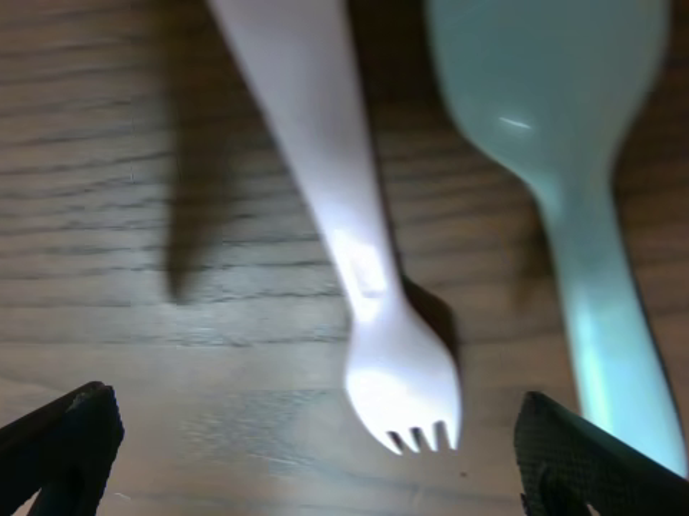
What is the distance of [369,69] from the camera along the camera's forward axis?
0.09 m

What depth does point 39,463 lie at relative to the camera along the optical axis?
0.07m

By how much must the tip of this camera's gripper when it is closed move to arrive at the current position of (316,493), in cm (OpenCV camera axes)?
(-0.2, 4.2, 5.6)

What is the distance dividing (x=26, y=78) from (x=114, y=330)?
0.06m

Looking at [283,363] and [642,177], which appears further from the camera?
[283,363]

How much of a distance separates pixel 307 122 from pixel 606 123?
5.5 cm

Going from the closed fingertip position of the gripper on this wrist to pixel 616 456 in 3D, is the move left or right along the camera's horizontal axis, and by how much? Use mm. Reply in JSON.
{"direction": "right", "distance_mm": 46}

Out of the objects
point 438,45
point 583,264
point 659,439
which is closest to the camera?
point 438,45

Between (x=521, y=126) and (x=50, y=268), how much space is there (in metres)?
0.11

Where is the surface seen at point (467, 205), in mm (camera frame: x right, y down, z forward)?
(25, -11, 99)

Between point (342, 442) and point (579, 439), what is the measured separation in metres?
0.08

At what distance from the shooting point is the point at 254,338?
4.62 inches

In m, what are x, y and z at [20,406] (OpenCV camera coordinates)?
(-0.096, 0.044, 0.131)

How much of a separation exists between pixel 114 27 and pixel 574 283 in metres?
0.11

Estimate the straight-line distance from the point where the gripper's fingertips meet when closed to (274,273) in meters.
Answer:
0.04

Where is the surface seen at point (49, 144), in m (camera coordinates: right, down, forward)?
(-0.061, -0.023, 0.091)

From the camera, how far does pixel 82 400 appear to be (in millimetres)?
82

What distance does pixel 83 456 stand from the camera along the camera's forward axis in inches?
3.15

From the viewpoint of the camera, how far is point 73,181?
0.10 meters

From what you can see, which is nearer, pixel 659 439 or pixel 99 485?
pixel 99 485

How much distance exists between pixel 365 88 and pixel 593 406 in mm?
100

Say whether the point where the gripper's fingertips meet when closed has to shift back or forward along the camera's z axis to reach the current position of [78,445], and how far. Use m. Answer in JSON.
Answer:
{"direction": "back", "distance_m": 0.017}

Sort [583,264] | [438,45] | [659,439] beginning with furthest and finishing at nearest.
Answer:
1. [659,439]
2. [583,264]
3. [438,45]

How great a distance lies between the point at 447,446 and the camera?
138 mm

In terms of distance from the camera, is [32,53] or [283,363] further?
[283,363]

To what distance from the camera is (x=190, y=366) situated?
0.402 ft

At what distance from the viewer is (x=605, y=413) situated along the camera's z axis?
0.12 meters
